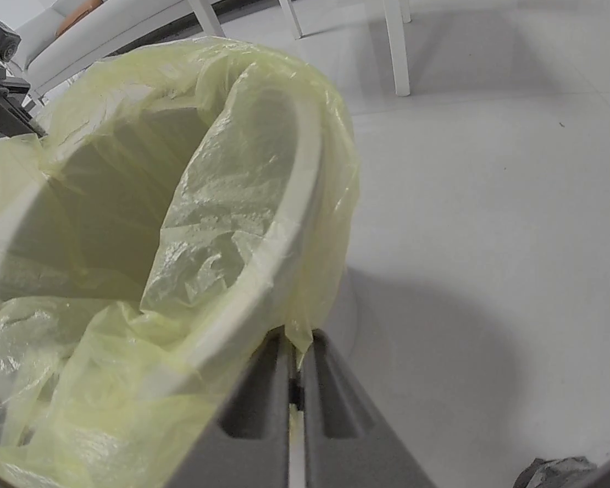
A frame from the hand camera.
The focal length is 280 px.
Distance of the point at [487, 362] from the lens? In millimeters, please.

239

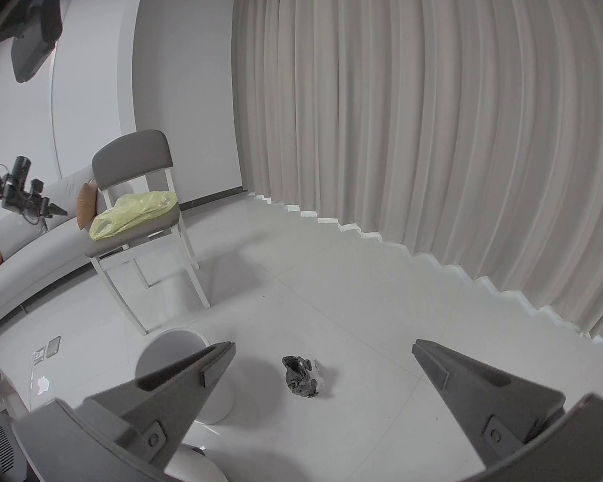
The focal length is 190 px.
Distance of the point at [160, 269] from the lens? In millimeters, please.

1120

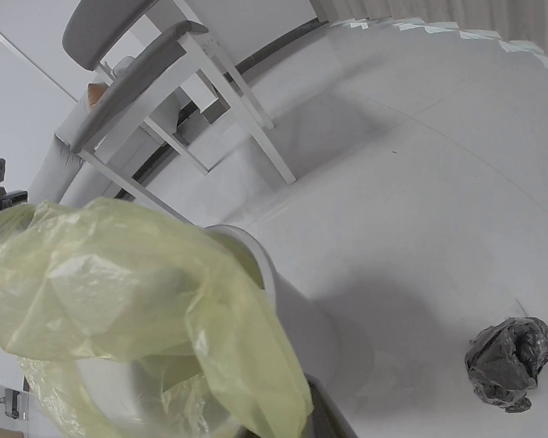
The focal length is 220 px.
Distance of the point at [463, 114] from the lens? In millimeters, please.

440

